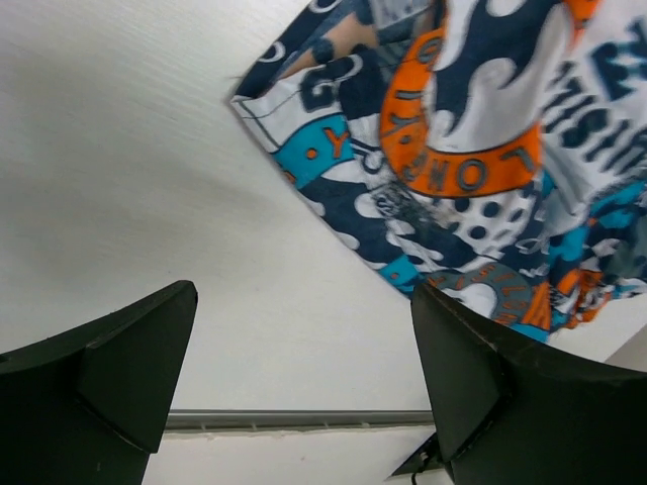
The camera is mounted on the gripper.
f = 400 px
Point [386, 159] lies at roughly 9.3 inches from the camera.
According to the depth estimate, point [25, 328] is 8.9 inches from the camera.
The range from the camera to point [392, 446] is 20.8 inches.
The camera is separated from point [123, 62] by 6.7 inches.
